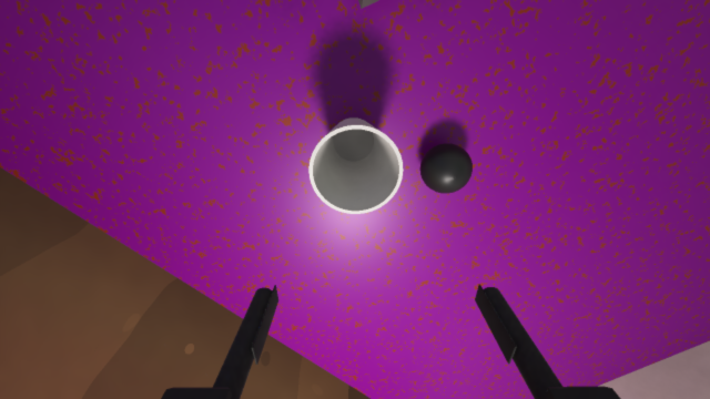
The photo places point <391, 267> at a depth of 40.8 cm.
The z-distance from the camera to the ball at <446, 169> is 27.9 cm.
Of the cup at <355, 167> and point <671, 333>, the lower depth value goes to the cup at <355, 167>.
Looking through the camera, point <438, 173> is about 28.3 cm away.
The distance between the lens and point <649, 175> is 34.9 cm.
From the look of it, point <641, 356> is 52.4 cm from the camera.
